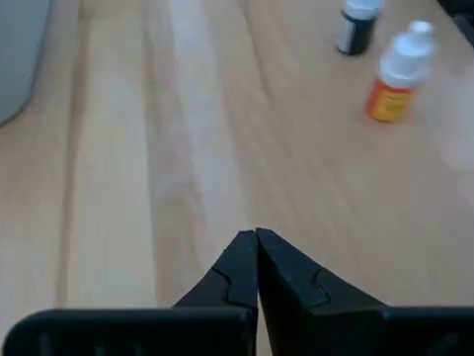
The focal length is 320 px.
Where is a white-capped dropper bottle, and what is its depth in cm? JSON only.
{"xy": [405, 60], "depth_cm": 12.5}
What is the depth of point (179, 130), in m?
0.17
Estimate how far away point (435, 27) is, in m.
0.18
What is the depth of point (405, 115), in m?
0.15
